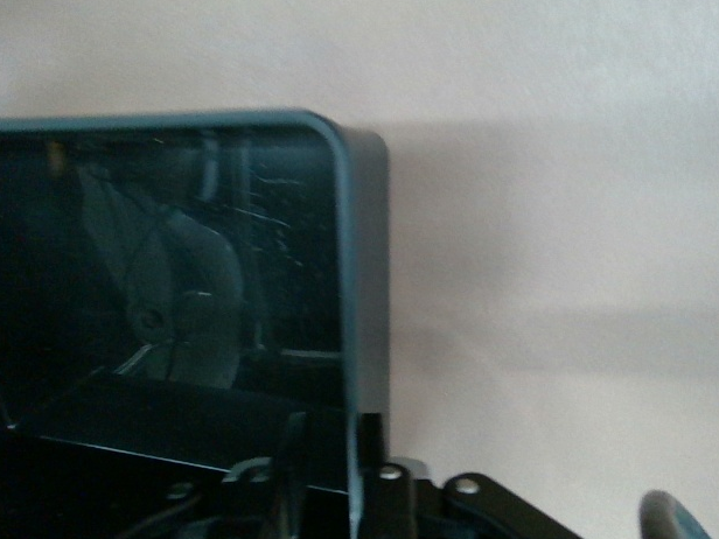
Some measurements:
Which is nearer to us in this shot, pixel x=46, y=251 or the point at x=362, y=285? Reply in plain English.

Looks like the point at x=362, y=285.

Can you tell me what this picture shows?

A dark, rounded-corner box-like object with a glossy, reflective face sits against a pale surface, with black gripper parts along the bottom edge.

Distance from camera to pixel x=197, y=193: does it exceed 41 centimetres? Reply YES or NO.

NO.

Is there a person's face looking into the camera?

No, there isn't.

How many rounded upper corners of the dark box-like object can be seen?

One.

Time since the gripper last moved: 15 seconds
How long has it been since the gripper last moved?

15 seconds.

